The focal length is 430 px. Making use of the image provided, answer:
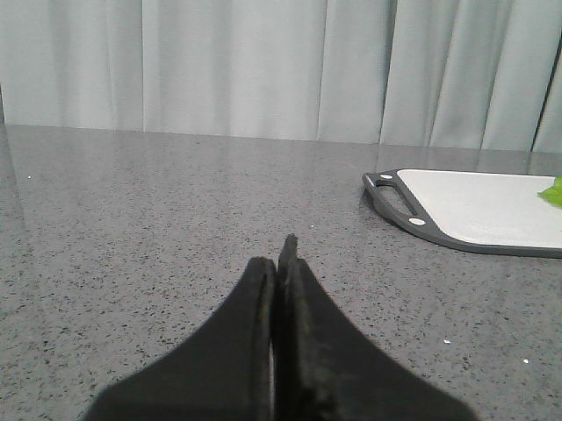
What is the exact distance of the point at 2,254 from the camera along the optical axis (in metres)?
0.34

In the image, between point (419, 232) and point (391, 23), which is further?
point (391, 23)

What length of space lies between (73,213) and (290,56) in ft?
1.50

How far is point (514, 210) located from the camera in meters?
0.48

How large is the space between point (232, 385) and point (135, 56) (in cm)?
76.1

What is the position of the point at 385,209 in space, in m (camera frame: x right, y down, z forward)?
(0.107, 0.019, 0.443)

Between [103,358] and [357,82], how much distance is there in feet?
2.07

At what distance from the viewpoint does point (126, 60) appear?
0.74 meters

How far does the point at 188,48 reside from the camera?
73.3cm

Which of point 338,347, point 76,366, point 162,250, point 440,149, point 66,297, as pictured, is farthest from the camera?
point 440,149

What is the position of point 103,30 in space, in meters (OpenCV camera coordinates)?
(-0.297, -0.267, 0.721)

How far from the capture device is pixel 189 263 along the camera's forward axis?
0.34 m

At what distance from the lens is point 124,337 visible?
258 mm

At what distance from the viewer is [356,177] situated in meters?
0.59

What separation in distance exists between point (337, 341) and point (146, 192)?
1.470ft

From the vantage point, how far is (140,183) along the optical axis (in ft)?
1.71

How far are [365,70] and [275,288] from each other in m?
0.69

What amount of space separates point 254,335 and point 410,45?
2.428 ft

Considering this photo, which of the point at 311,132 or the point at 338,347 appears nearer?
the point at 338,347

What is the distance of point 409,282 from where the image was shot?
0.33m

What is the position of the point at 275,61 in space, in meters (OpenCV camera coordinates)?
(-0.011, -0.222, 0.740)

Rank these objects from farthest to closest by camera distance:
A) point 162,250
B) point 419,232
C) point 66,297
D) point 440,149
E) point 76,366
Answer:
point 440,149 > point 419,232 > point 162,250 > point 66,297 > point 76,366
